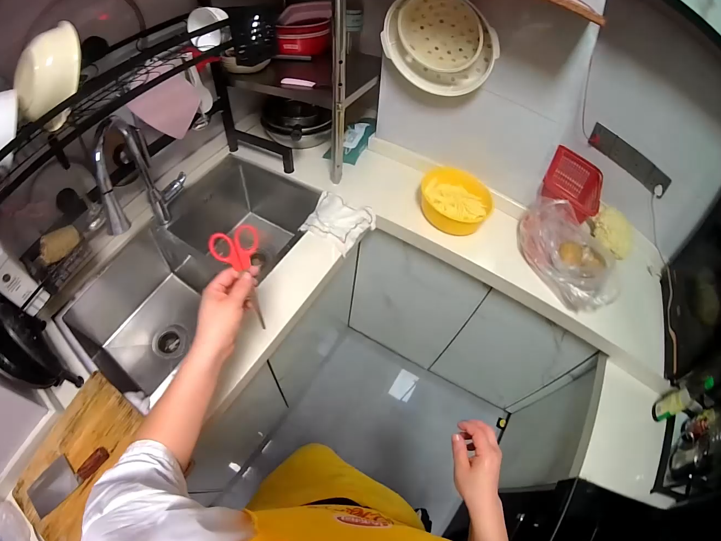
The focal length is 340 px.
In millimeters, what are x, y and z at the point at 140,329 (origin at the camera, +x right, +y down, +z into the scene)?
(-662, 187, 857)

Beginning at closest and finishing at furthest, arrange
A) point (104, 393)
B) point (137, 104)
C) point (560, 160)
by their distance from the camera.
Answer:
point (104, 393), point (137, 104), point (560, 160)

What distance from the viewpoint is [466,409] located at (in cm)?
141.1

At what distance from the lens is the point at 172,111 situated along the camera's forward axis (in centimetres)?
70.7

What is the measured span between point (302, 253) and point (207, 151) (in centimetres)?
53.0

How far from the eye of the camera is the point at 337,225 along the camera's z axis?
854mm

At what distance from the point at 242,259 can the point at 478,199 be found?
2.299 feet

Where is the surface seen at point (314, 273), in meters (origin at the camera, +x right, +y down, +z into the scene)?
(-0.104, 0.008, 0.761)

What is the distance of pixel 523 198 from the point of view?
2.996 feet

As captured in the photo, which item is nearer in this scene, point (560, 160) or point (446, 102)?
point (446, 102)

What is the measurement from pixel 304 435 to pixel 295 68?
4.913 feet

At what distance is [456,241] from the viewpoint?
1.152 m

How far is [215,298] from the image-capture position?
399 mm

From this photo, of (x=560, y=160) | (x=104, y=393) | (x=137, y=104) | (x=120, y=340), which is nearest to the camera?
(x=104, y=393)

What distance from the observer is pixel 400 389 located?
1.494 m

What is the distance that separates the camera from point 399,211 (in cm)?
107.6

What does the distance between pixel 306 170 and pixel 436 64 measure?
0.526 m

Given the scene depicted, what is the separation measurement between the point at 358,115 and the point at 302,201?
45.2 cm

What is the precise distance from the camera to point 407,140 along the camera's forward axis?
0.968 meters

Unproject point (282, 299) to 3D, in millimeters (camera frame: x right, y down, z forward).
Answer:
(-167, 63, 712)

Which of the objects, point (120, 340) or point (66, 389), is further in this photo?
point (120, 340)

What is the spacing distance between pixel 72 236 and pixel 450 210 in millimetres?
952

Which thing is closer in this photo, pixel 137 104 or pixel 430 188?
pixel 137 104
